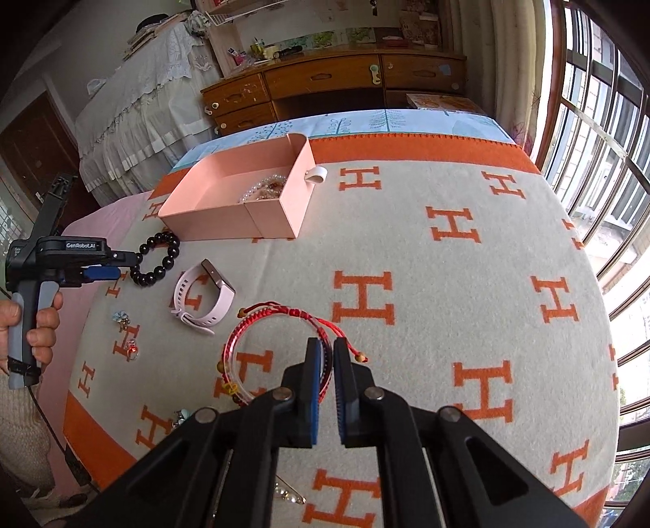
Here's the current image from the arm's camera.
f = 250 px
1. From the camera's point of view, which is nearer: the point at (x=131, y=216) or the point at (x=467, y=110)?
point at (x=467, y=110)
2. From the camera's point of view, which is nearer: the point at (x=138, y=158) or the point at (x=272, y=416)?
point at (x=272, y=416)
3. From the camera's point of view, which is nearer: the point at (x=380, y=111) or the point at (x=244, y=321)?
point at (x=244, y=321)
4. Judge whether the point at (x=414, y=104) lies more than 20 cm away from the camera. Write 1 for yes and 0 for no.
1
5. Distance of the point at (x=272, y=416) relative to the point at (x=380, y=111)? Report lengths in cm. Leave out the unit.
47.6
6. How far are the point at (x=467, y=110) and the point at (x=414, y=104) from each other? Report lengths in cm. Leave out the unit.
17.5
